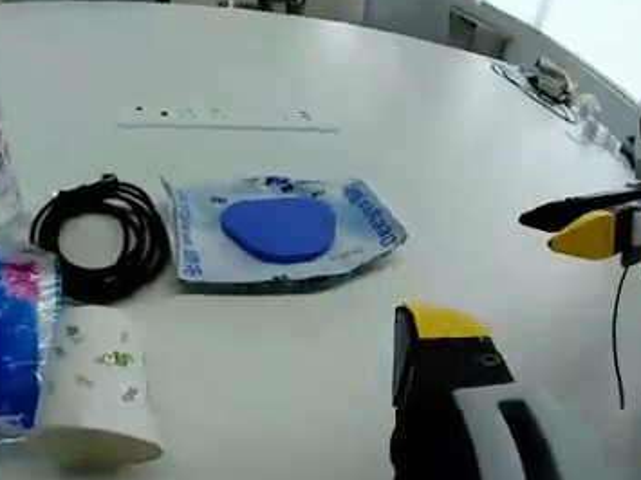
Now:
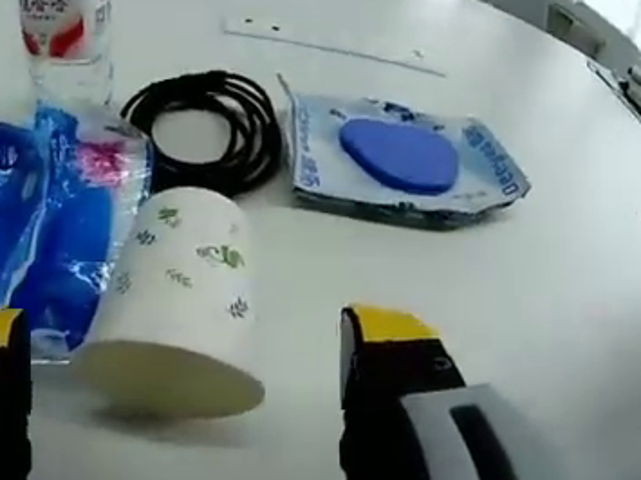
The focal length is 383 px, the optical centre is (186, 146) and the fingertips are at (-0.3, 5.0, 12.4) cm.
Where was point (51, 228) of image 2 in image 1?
out of view
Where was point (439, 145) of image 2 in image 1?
[317, 211]
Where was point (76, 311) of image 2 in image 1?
[25, 400]
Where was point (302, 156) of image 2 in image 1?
[184, 250]
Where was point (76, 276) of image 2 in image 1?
[20, 373]
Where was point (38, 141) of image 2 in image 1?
out of view
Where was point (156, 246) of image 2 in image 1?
[67, 358]
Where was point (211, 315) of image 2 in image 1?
[111, 403]
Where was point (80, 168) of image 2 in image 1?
[5, 287]
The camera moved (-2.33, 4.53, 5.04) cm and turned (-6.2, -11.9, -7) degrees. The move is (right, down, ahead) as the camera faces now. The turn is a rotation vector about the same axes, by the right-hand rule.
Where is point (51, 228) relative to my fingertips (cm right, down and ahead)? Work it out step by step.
Match in image 1: out of view, so can't triangulate
Depth ≈ 17.7 cm
Right of the camera ≈ -6.7 cm
Down from the camera ≈ 4.0 cm
Offset = (right, down, depth) − fingertips = (-6.7, 4.0, 17.7) − (-0.3, 5.0, 12.4) = (-6.4, -1.0, 5.3) cm
Would closing now pinch that exact spot? no
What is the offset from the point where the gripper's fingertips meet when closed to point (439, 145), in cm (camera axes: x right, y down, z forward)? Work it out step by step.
Match in image 1: (317, 211)
Lens distortion: too large to triangulate
Depth ≈ 26.5 cm
Right of the camera ≈ 20.8 cm
Down from the camera ≈ -0.1 cm
Offset = (right, down, depth) − fingertips = (20.8, -0.1, 26.5) − (-0.3, 5.0, 12.4) = (21.1, -5.1, 14.1) cm
Would closing now pinch that exact spot? no
